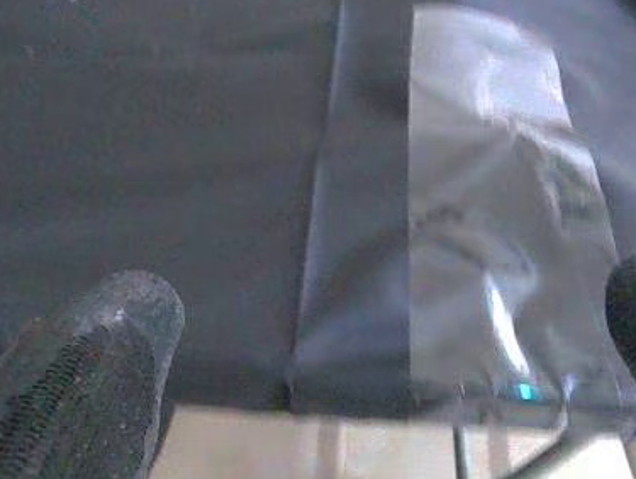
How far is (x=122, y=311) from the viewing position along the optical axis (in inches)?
3.39

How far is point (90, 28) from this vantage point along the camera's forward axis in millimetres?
276

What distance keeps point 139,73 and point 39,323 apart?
0.185 metres

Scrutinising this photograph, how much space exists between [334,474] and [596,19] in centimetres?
71.5

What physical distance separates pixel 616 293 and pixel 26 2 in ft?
0.916

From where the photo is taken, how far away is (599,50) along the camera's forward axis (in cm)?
25.8

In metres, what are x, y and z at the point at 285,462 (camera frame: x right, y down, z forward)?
(-0.039, 0.283, 0.893)

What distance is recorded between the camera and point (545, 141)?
0.201 meters

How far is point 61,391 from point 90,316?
0.013 meters

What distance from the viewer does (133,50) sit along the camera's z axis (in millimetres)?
261

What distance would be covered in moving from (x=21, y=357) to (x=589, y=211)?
15.0cm

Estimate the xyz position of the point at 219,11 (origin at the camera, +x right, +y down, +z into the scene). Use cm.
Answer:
(-4.0, -9.5, 28.3)

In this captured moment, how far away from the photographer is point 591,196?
18.4cm

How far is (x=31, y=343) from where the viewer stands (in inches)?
2.99

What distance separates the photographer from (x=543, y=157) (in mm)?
195

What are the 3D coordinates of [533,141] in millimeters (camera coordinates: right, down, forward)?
(64, -29, 200)

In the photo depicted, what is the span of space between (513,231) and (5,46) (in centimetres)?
20.6

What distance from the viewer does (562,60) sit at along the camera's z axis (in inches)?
9.84
